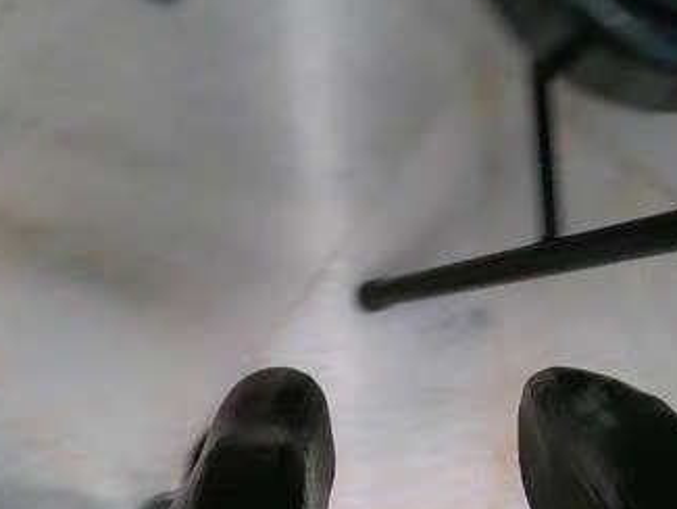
**Which is nearer to us in this shot, point x=238, y=3 or point x=588, y=249?
Options: point x=588, y=249 | point x=238, y=3**
point x=588, y=249

**What depth does the camera see point x=153, y=489 at?
Options: 26.2 cm | 99.7 cm | 40.9 cm | 63.9 cm**
63.9 cm

**what depth is point x=603, y=9 at
Options: 13.5 cm | 25.4 cm**
25.4 cm

**Compute the depth of point x=148, y=240 in camera coordinates.
Options: 66.2 cm | 144.1 cm | 30.4 cm**
66.2 cm

